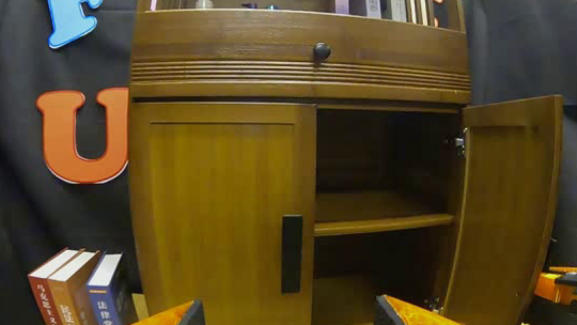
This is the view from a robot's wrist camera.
Please report how much more distance separates the camera from the surface at (384,272) than from the surface at (419,52).
(A) 14.5 cm (B) 23.1 cm (C) 9.0 cm (D) 36.9 cm
D

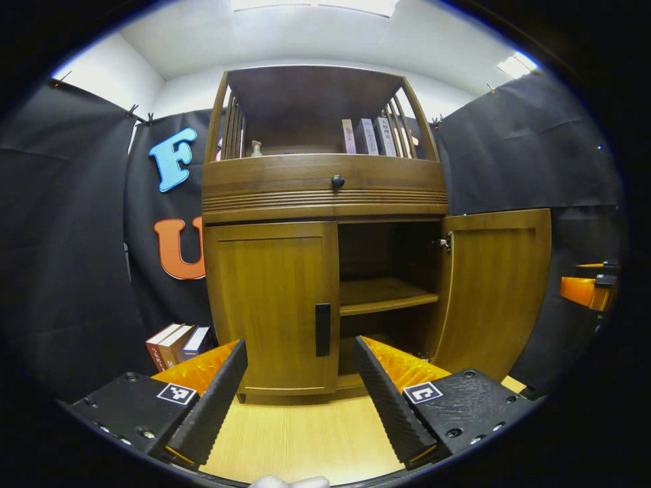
Please report how much more distance separates the camera from the surface at (281,114) than from the surface at (471,246).
(A) 42.1 cm (B) 20.1 cm (C) 29.1 cm (D) 60.9 cm
C

